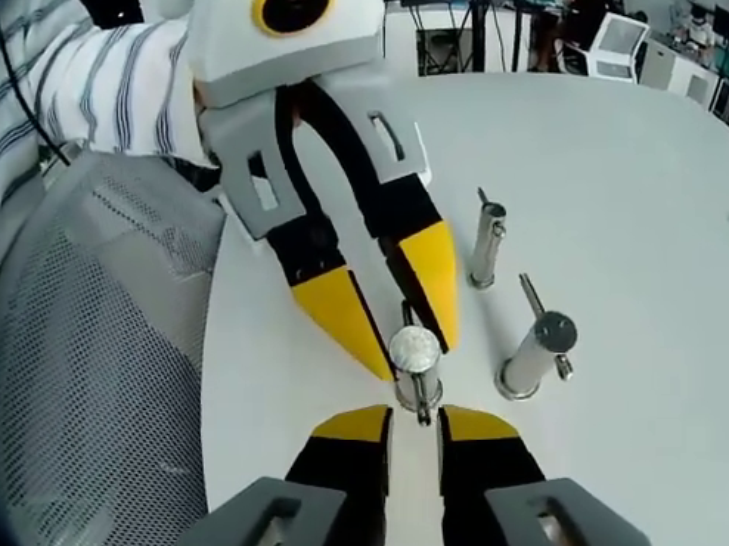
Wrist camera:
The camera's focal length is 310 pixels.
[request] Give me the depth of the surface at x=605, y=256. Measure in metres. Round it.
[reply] Approximately 0.19 metres
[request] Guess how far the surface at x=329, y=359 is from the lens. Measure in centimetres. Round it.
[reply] Approximately 18 centimetres
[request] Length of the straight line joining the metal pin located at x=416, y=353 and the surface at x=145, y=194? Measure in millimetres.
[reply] Approximately 276 millimetres
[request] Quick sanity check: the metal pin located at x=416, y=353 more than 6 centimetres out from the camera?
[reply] Yes
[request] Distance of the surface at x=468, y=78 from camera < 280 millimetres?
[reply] No
